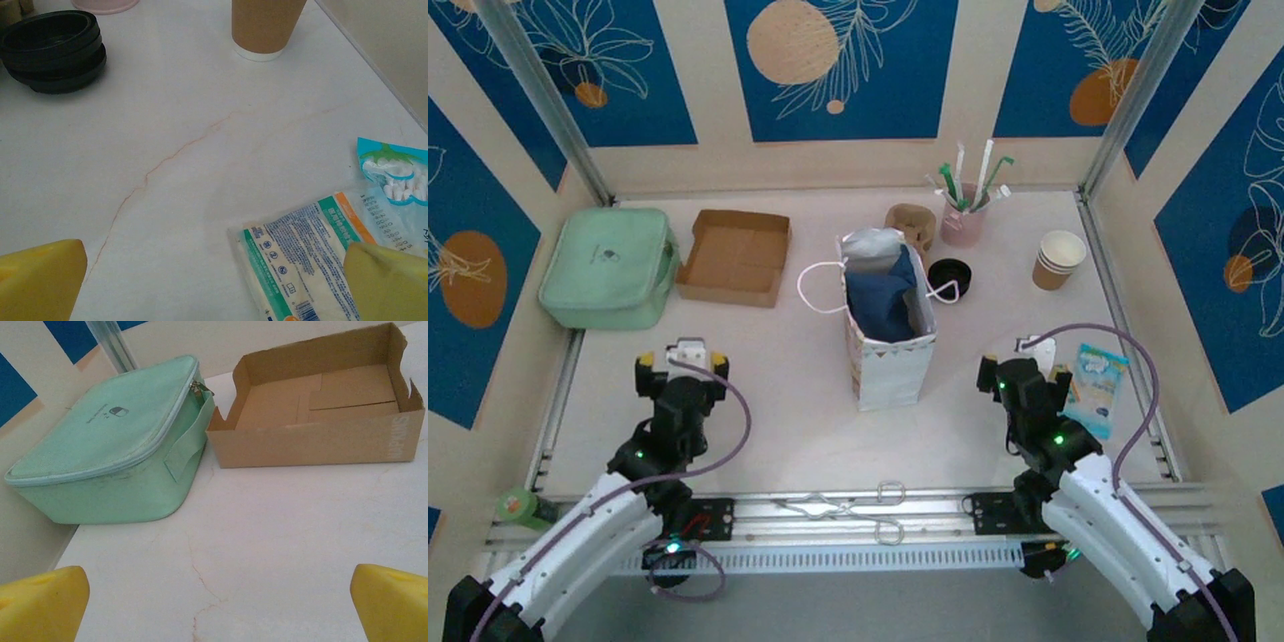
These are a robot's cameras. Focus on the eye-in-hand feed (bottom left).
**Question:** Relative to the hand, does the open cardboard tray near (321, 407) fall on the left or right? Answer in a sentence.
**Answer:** With the gripper as reference, the open cardboard tray near (321, 407) sits to the right.

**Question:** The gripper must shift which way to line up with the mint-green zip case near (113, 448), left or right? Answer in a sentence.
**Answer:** Relative to the gripper, the mint-green zip case near (113, 448) is on the left.

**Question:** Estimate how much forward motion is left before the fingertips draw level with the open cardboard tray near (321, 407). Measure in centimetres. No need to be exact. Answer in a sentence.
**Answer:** The axial distance from the jaws to the open cardboard tray near (321, 407) is 29 centimetres.

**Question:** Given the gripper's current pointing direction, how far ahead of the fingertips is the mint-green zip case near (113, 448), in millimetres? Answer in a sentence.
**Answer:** Along where the gripper points, the separation between its tips and the mint-green zip case near (113, 448) is 198 millimetres.

